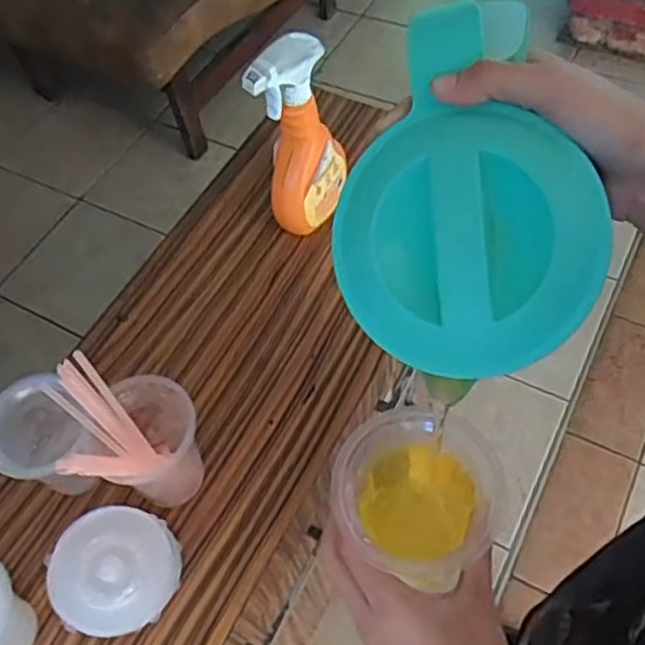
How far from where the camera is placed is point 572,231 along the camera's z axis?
0.30m

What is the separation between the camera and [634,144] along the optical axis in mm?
294

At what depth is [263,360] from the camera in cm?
73.5

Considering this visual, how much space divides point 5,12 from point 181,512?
1.30 m

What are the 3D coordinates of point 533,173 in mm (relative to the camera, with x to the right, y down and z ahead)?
(90, -63, 300)

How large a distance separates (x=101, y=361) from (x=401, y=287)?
516mm

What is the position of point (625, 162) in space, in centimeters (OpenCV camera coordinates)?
(12.8, -6.8, 29.8)

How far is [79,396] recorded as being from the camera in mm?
547

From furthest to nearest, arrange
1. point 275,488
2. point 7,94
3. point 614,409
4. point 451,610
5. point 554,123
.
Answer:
1. point 7,94
2. point 614,409
3. point 275,488
4. point 451,610
5. point 554,123

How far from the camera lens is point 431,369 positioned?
1.057ft

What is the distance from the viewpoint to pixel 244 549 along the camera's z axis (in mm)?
633

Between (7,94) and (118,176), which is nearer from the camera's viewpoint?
(118,176)

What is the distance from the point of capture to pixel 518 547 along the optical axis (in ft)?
4.13

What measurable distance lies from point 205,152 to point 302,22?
1.397ft

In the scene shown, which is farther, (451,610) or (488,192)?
(451,610)

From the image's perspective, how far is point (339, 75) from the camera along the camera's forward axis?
177.4 centimetres

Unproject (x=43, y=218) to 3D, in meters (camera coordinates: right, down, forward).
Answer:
(-0.599, -0.223, 1.524)

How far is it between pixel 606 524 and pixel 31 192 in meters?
1.38

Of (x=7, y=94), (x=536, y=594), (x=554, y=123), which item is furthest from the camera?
(x=7, y=94)

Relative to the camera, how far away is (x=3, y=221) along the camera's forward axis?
1.46m

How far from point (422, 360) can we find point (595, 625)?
181 mm

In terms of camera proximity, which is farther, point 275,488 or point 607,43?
point 607,43

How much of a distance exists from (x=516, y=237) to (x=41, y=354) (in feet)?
4.17
